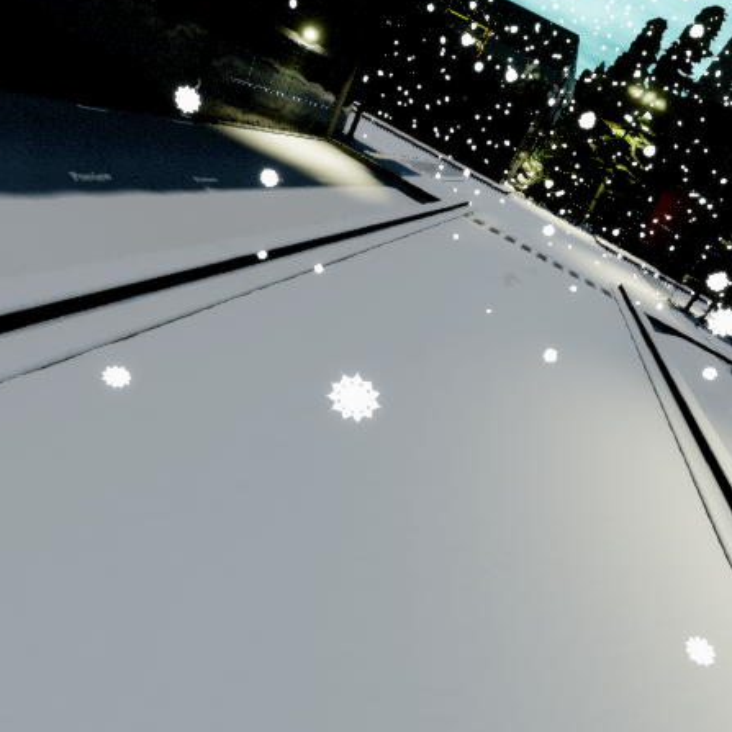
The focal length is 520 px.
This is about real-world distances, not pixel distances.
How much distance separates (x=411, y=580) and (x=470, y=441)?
7.49 feet

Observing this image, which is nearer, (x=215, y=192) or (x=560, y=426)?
(x=560, y=426)

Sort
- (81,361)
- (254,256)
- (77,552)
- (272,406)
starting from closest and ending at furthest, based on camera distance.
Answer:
1. (77,552)
2. (81,361)
3. (272,406)
4. (254,256)

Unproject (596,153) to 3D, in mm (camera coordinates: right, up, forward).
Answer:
(17954, 16487, 39725)

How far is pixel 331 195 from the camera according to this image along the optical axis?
537 inches

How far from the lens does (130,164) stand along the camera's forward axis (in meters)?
8.32

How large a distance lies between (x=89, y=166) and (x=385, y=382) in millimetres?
5211

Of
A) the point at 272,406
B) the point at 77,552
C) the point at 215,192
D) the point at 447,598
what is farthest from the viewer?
the point at 215,192

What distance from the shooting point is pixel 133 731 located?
2372 mm

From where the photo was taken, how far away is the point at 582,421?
7.65 m

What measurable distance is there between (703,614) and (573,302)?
455 inches

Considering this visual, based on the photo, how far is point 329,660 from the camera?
2.99m

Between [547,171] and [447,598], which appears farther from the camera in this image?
[547,171]

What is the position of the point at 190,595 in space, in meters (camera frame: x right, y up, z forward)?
(-0.98, -1.29, 2.99)

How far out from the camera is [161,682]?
2573 mm

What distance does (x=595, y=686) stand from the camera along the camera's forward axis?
11.8 feet

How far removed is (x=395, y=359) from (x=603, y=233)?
45847 millimetres

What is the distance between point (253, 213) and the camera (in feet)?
32.4

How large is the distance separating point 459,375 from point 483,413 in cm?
84

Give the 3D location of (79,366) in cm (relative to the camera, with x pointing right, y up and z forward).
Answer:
(-221, 0, 419)

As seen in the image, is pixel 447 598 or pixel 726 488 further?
pixel 726 488

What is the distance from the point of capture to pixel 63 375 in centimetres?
403

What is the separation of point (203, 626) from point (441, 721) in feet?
4.73
